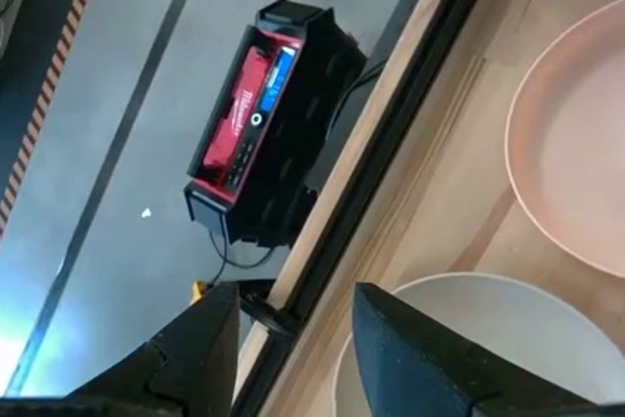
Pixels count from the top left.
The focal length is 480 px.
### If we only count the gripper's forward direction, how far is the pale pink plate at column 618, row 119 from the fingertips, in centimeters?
22.6 cm

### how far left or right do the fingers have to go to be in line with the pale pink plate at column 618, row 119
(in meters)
0.230 m right

